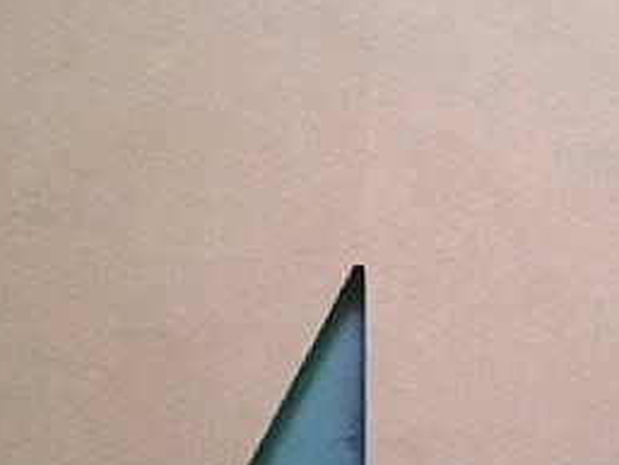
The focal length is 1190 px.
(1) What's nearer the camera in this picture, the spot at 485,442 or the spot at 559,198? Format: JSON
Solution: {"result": "spot at 485,442"}
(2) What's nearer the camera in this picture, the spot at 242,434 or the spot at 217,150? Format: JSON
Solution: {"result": "spot at 242,434"}
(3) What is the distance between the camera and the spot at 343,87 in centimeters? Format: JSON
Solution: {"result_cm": 39.8}
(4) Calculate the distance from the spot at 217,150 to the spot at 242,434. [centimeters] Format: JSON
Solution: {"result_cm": 10.7}
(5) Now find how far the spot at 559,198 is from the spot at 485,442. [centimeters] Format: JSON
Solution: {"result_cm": 9.7}
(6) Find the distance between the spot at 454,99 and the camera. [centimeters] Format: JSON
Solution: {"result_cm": 39.7}
